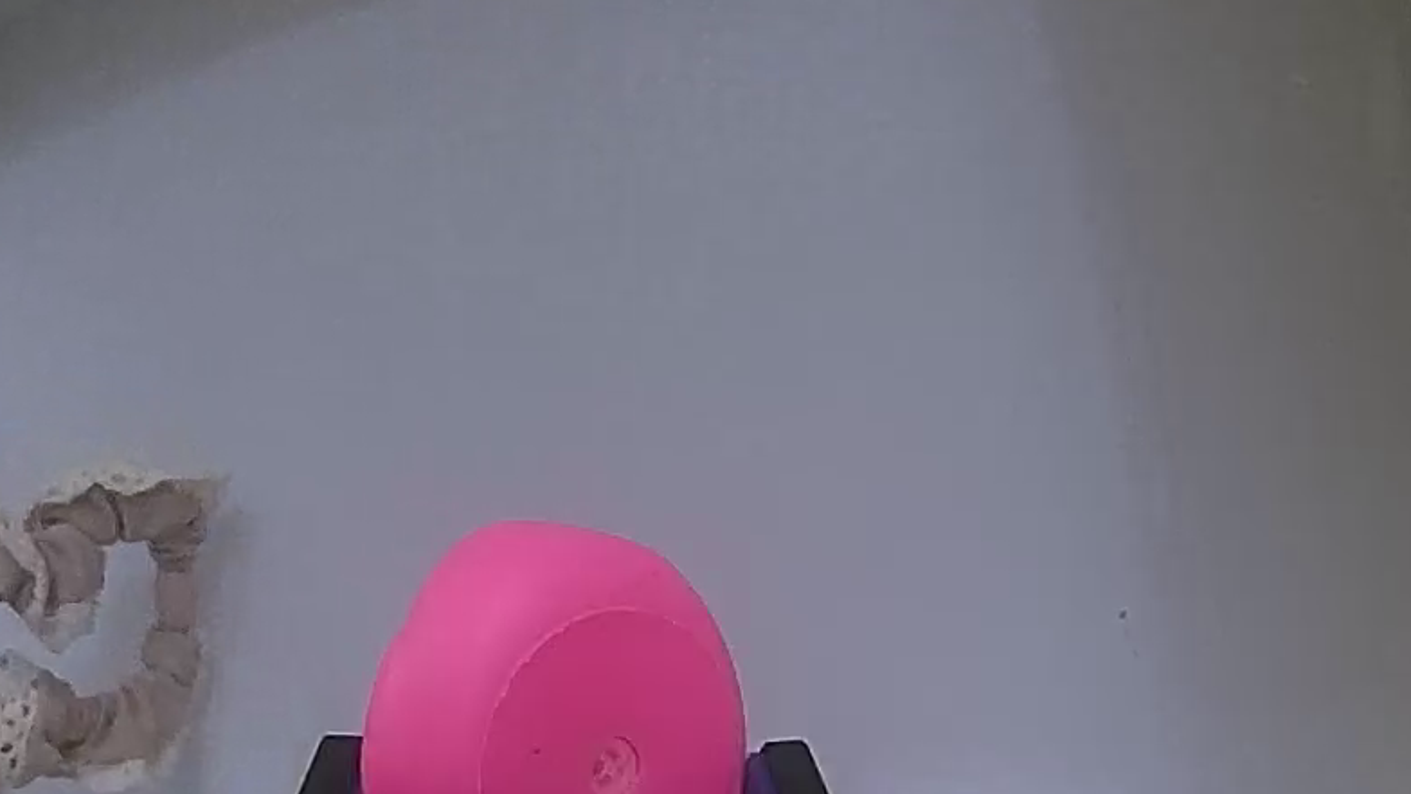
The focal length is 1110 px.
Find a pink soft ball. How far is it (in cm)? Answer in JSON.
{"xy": [553, 753], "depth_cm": 10.6}
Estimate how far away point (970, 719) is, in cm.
15.4
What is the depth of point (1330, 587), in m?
0.13
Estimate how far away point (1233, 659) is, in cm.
13.9
